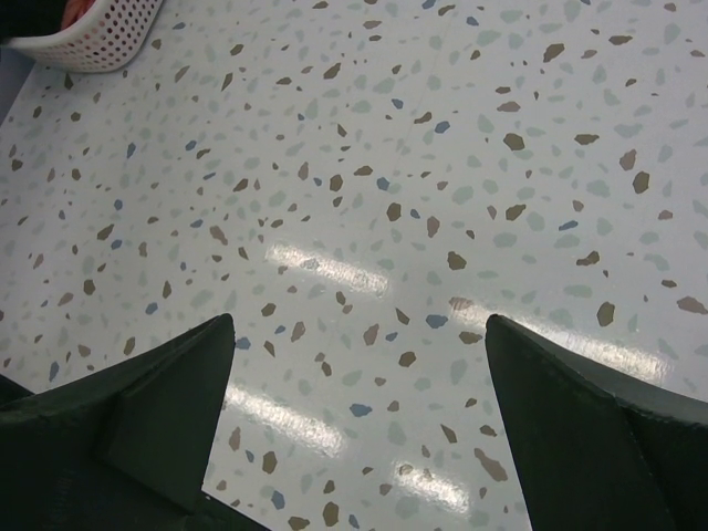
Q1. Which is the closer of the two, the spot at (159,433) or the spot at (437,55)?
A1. The spot at (159,433) is closest.

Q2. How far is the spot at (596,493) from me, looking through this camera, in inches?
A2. 3.1 in or so.

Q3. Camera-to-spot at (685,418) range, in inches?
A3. Roughly 2.4 in from the viewpoint.

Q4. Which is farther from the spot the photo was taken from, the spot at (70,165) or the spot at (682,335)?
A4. Probably the spot at (70,165).

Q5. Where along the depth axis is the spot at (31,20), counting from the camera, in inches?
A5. 20.1 in from the camera.

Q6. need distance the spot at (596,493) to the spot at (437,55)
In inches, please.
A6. Looks like 18.2 in.

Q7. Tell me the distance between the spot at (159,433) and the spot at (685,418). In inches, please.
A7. Looks like 3.8 in.

